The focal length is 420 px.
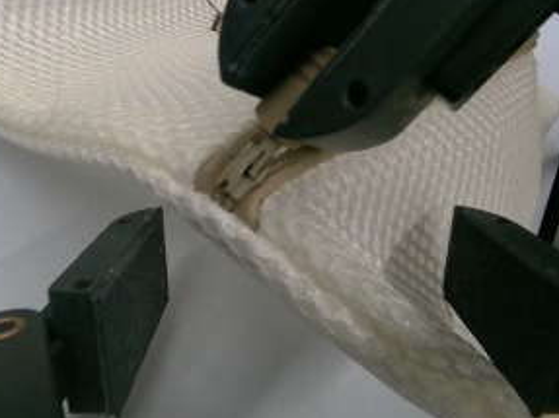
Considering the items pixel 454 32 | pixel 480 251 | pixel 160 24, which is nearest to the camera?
pixel 454 32

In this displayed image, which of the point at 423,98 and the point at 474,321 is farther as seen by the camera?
the point at 474,321

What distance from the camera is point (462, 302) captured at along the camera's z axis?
90mm

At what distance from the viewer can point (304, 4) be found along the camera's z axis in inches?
2.54

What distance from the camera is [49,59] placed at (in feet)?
0.380

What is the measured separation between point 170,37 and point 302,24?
115mm

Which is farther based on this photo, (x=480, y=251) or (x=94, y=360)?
(x=480, y=251)

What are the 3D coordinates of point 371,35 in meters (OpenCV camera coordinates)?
(0.012, -0.023, 0.058)

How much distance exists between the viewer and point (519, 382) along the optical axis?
0.233ft

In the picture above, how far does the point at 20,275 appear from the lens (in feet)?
0.351

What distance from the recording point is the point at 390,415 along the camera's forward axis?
0.416ft

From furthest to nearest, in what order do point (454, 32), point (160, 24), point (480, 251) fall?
point (160, 24), point (480, 251), point (454, 32)

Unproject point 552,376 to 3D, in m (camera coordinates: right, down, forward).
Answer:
(0.041, 0.025, 0.065)

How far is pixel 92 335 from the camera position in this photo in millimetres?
59

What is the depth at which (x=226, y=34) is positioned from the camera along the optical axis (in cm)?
6.6

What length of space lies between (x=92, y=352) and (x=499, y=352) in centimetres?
6.9

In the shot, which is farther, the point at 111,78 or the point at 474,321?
the point at 111,78

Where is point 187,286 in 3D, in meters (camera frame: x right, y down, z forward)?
(-0.027, 0.023, 0.123)

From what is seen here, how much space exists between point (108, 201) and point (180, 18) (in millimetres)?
92

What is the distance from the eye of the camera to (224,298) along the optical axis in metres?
0.126

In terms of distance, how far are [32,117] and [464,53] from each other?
8.9 cm

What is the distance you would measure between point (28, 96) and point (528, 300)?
0.378 ft
